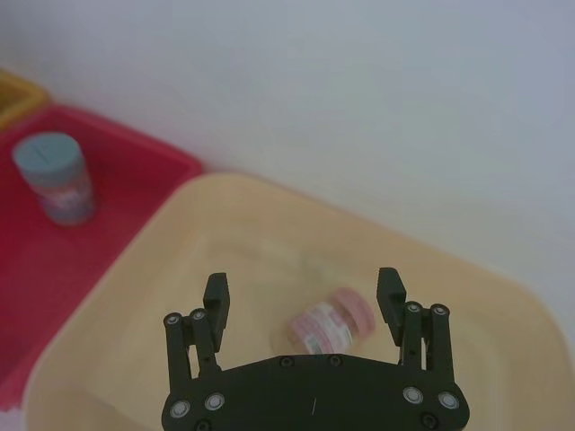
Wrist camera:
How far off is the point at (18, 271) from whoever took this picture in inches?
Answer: That's 12.1 inches.
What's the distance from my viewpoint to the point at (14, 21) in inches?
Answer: About 13.0 inches.
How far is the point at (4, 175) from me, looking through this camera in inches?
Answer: It's roughly 12.9 inches from the lens.
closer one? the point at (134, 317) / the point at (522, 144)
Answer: It's the point at (522, 144).
